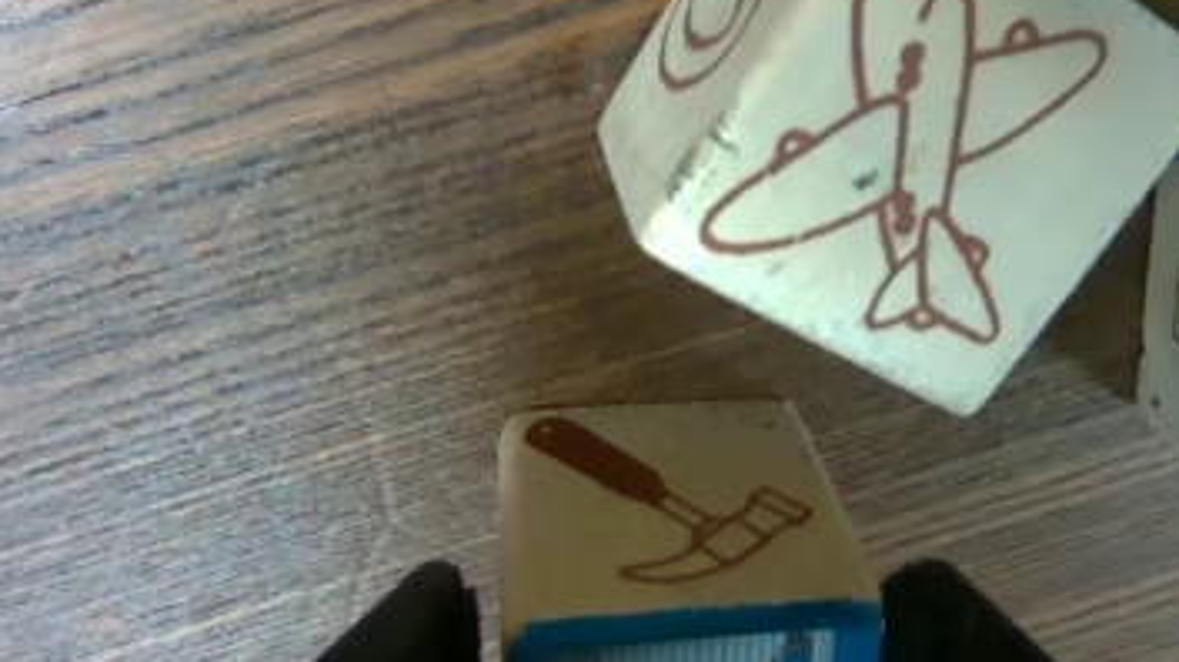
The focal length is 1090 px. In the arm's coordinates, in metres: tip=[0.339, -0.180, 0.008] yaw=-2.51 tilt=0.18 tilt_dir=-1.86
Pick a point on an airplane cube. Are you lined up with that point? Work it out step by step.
Airplane cube: pixel (903, 115)
Going straight down, the gripper lands at: (685, 617)
Error right in the picture ≈ 0.012 m
Error up in the picture ≈ 0.048 m
Picture right, in the arm's axes = (cos(yaw), sin(yaw)) = (cos(-2.51), sin(-2.51)) = (-0.807, -0.590)
Picture up, in the arm's axes = (-sin(yaw), cos(yaw)) = (0.590, -0.807)
Move = error right · picture right + error up · picture up = 0.012 · (-0.807, -0.590) + 0.048 · (0.590, -0.807) = (0.019, -0.046) m
Target = tip + move = (0.339, -0.180) + (0.019, -0.046) = (0.358, -0.226) m
Length of the move = √(0.019² + (-0.046)²) = 0.050 m
Lined up (within 0.02 m)? 0.050 ≥ 0.02, so no
